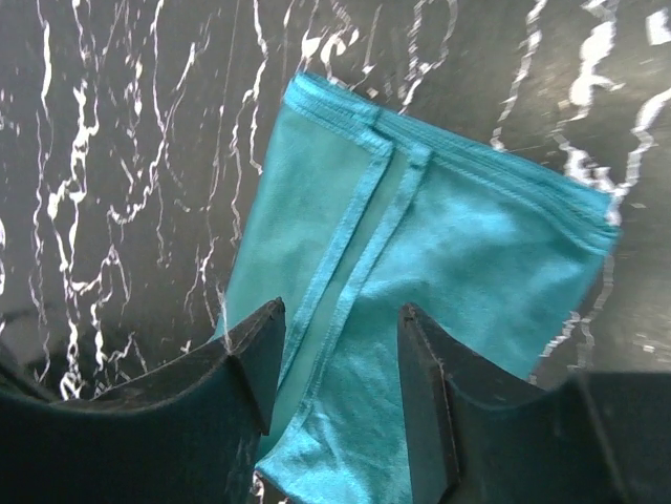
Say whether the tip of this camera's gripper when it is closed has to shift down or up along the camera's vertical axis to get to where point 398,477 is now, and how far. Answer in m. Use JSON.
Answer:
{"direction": "down", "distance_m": 0.107}

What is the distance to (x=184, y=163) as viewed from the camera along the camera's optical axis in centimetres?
28.4

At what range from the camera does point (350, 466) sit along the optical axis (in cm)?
26.5

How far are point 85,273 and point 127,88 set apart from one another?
15.2cm

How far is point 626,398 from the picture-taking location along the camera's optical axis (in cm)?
3.2

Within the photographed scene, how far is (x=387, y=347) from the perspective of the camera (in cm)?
23.5

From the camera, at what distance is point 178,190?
292mm

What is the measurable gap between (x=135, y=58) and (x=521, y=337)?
27.2 centimetres

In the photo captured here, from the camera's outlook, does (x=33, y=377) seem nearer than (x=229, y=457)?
No

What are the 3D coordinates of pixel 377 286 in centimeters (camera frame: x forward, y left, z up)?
(22.8, -2.2, -1.7)

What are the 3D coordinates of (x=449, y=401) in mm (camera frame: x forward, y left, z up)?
(71, -18, -24)

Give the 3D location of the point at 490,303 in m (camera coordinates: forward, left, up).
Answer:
(0.201, -0.070, -0.023)

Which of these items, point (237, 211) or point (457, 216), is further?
point (237, 211)

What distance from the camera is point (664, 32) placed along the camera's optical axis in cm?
15.4

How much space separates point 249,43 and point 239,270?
0.121 m

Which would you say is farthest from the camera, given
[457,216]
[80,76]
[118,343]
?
[118,343]

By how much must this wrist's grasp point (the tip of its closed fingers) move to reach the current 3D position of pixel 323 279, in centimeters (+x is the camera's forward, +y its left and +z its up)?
(9.2, 0.7, 0.4)

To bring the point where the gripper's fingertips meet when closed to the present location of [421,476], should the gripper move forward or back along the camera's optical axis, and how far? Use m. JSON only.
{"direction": "back", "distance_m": 0.053}

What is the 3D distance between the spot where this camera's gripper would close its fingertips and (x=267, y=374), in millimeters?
35

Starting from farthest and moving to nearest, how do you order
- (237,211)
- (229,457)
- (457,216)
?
(237,211) → (457,216) → (229,457)

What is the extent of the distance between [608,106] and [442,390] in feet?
0.486

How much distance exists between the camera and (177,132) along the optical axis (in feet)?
0.923

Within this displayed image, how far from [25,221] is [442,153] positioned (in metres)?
0.358

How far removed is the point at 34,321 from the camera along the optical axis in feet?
1.380

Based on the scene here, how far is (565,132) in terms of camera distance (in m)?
0.177

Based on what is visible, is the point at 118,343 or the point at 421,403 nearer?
the point at 421,403

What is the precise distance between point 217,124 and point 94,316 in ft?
0.673
